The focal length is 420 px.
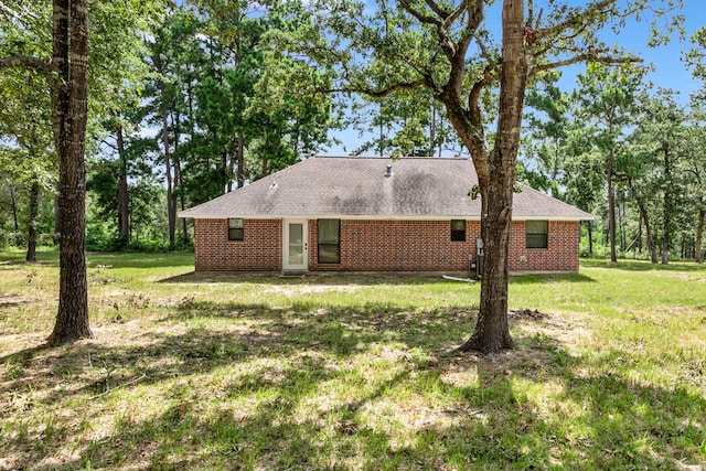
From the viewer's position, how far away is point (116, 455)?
330 cm

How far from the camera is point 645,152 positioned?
1024 inches

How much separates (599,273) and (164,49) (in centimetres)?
3043

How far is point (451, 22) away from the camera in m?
9.18

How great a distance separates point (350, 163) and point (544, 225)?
8.83 m

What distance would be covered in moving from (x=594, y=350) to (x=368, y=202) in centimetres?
1161

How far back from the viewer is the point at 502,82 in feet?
18.6

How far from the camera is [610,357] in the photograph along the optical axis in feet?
19.1

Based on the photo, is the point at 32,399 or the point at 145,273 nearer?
the point at 32,399

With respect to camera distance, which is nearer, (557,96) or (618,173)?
(618,173)

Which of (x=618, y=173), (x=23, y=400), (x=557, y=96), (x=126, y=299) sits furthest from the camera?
(x=557, y=96)

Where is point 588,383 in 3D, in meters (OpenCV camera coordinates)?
(2.70, 1.70, 4.86)

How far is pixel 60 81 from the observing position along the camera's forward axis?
583 centimetres

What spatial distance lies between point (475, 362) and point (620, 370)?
176 centimetres

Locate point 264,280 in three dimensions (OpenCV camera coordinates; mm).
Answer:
(-3012, 1534, 14383)

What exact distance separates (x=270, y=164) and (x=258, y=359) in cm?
2361

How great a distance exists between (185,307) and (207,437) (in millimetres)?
6251

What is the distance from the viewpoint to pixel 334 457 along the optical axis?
3.29 metres

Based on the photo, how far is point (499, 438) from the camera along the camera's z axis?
3.61 meters

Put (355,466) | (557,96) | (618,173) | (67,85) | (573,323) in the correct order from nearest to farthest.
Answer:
(355,466), (67,85), (573,323), (618,173), (557,96)

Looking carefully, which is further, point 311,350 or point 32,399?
point 311,350

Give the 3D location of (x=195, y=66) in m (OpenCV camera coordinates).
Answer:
(-11.73, -12.60, 31.66)

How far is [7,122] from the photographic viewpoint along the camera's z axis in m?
7.31
